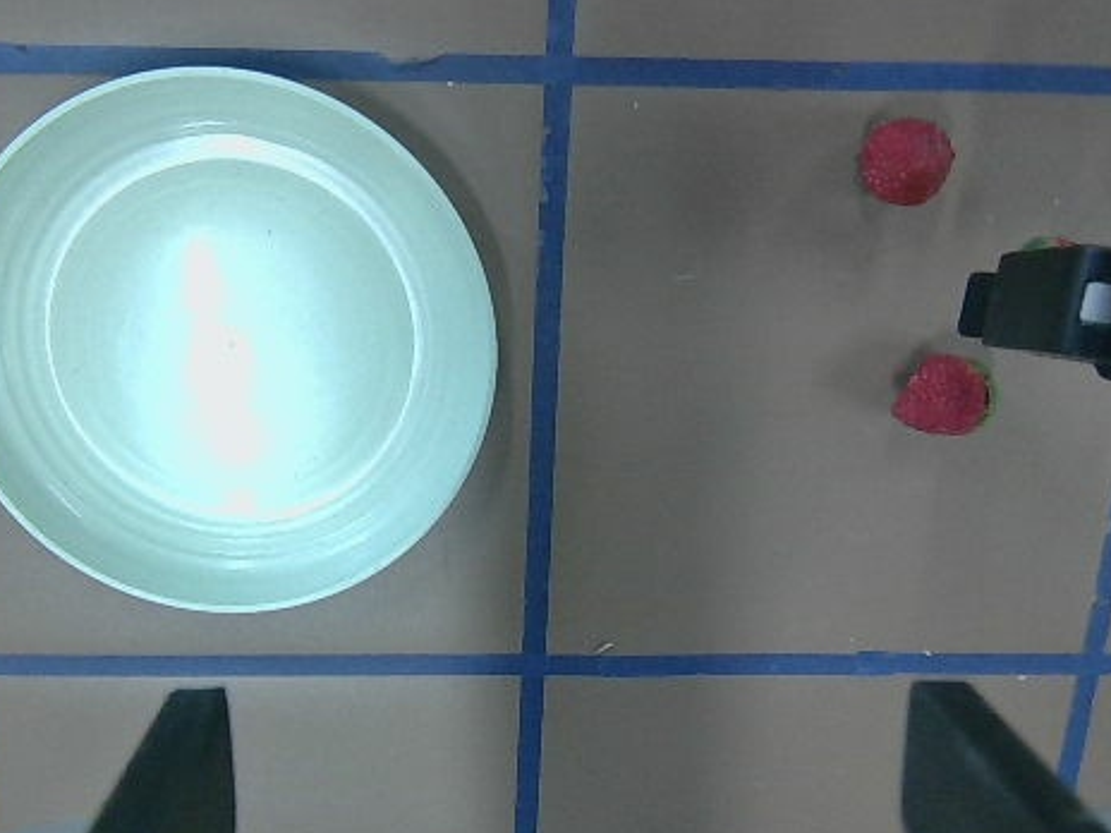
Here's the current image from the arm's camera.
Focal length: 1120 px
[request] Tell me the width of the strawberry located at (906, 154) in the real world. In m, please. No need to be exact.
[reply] about 0.03 metres
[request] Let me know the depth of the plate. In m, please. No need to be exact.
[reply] about 0.41 metres
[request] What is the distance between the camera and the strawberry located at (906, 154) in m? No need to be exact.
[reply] about 0.38 metres
